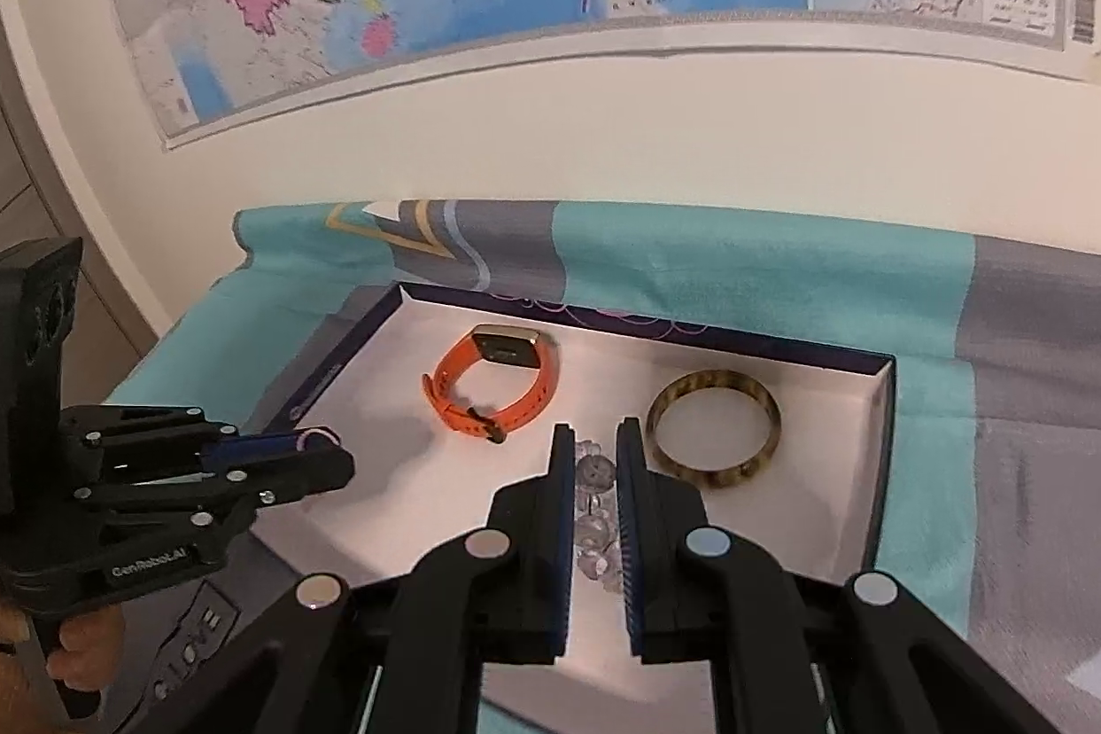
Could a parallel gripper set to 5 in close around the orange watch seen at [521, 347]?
Yes.
